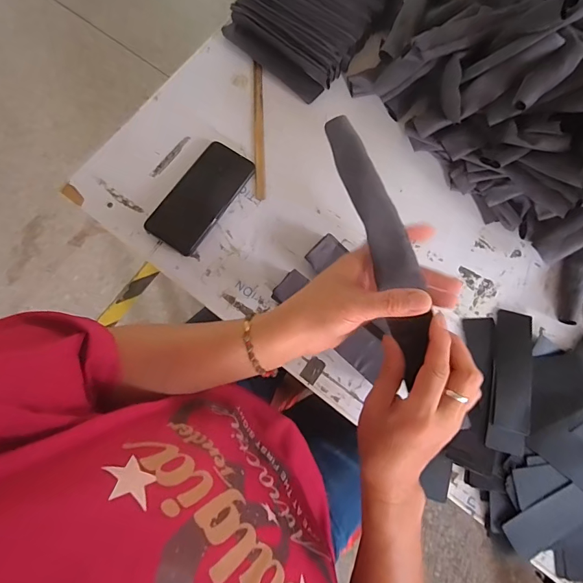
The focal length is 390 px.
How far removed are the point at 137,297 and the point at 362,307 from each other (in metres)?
1.141

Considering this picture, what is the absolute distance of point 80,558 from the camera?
20.4 cm

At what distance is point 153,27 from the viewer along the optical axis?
1663 mm

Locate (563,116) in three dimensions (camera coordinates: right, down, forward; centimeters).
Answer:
(31.6, -20.5, 42.8)

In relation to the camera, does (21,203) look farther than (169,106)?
Yes

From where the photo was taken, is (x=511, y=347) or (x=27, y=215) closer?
(x=511, y=347)

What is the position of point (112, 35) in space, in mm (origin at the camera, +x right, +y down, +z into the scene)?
(-788, -1134, 1595)

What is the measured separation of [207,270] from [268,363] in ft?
0.752

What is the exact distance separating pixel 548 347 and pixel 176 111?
2.047 feet

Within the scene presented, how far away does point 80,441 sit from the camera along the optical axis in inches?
10.06

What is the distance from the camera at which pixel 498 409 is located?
0.510 meters

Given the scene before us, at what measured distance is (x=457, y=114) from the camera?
48.6 cm

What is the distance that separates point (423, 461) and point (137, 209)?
0.466 m

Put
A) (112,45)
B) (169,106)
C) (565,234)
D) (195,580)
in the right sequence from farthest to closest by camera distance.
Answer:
(112,45)
(169,106)
(565,234)
(195,580)

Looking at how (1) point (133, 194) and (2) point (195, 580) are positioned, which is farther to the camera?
(1) point (133, 194)

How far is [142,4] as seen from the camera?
164.1cm

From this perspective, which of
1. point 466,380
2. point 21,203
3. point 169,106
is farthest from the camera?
point 21,203

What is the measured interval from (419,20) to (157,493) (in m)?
0.647

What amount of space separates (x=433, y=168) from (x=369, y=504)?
443mm

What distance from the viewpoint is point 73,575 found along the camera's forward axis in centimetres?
19.9

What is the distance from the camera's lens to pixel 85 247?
1334 mm

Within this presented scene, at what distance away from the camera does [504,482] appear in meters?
0.507

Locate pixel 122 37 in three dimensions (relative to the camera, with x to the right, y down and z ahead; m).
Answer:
(-0.756, -1.145, 1.619)
